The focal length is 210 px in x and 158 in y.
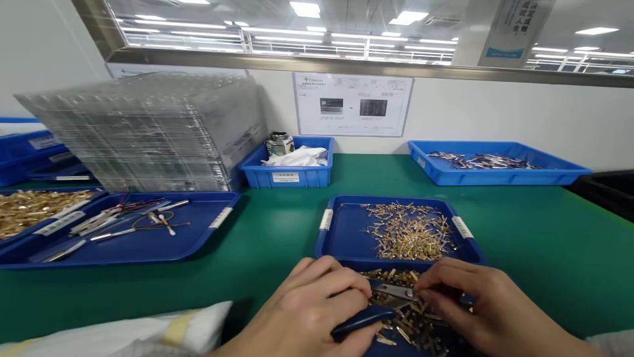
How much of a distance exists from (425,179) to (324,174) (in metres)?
0.26

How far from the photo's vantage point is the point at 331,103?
0.55 meters

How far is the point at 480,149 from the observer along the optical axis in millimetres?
606

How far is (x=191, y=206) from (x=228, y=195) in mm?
62

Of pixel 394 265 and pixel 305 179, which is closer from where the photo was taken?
pixel 394 265

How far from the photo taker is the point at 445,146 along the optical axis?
60.7 cm

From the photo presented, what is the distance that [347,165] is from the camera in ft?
1.88

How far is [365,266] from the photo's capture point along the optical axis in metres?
0.26

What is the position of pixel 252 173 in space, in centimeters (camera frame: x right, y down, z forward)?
(-12.4, -1.5, 44.8)

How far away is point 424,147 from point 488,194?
0.27 metres

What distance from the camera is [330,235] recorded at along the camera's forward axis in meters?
0.33

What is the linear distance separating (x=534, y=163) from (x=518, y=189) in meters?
0.23

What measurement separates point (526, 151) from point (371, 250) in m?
0.65

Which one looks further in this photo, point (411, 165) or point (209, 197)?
point (411, 165)

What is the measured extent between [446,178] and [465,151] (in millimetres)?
297

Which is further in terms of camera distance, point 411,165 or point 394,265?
point 411,165

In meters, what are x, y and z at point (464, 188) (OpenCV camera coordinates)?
(0.331, 0.032, 0.426)

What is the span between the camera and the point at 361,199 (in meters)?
0.41

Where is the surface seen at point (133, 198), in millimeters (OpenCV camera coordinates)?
(-309, 41, 440)

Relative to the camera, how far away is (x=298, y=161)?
0.48 m

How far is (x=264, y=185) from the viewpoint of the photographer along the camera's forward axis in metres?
0.47
